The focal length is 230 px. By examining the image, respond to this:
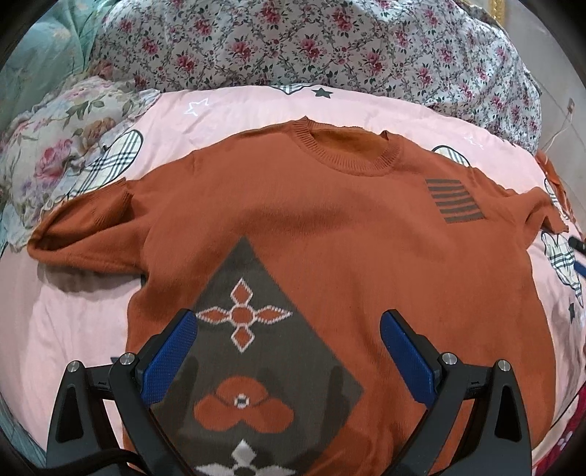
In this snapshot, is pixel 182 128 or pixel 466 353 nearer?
pixel 466 353

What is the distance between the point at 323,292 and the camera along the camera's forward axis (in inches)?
7.32

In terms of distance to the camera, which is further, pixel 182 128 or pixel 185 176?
pixel 182 128

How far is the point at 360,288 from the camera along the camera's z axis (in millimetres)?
188

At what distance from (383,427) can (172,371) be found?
163 mm

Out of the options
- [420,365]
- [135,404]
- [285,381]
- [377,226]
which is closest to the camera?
[135,404]

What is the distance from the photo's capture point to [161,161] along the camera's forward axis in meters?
0.293

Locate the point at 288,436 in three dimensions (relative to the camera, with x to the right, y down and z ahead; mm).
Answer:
(0, 141, 121)

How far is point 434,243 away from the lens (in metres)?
0.224

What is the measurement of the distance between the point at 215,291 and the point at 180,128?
0.319 metres

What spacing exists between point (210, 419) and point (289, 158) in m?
0.296

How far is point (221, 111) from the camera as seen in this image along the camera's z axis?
35.5cm

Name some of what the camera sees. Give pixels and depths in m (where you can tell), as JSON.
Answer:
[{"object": "floral quilt", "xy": [311, 48]}, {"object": "floral pillow", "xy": [62, 143]}, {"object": "pink bedsheet", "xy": [66, 330]}, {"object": "rust-orange knit sweater", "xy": [348, 234], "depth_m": 0.216}]

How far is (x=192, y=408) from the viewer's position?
0.125 m

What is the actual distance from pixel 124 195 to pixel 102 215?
0.041 meters

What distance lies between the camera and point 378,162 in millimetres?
304

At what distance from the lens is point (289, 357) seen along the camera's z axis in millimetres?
158

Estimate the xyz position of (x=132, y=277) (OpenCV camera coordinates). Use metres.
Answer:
(-0.162, 0.034, 0.192)
